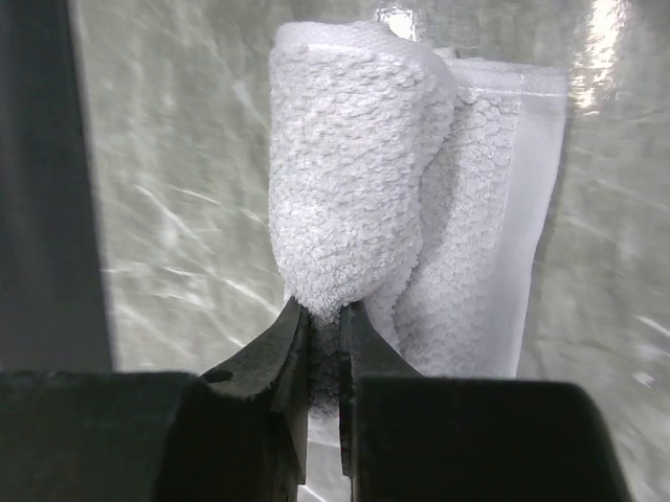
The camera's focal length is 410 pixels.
Measured left/right from the fingertips, the towel at pixel (415, 154) sits 2.5 centimeters to the right.
The towel at pixel (415, 154) sits 11.6 centimeters from the camera.
